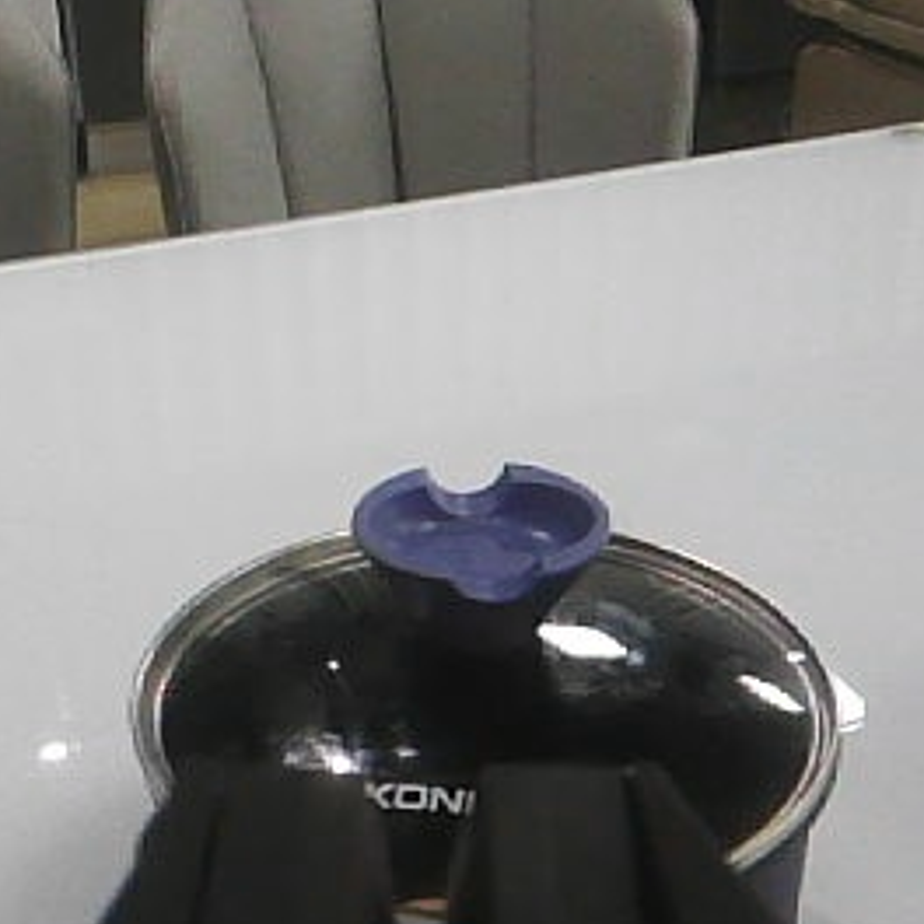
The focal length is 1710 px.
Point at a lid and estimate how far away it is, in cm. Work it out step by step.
Position in the image: (456, 635)
Edge pixels: (143, 748), (793, 629)
Size in pixels = √((793 - 143)² + (748 - 629)²) = 661 px
Real size ≈ 16.5 cm
Distance from the camera = focal length × real size / size in pixels = 1710 × 16.5 / 661 = 42.7 cm
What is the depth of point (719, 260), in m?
0.933
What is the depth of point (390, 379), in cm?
80.4
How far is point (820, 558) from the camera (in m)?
0.653
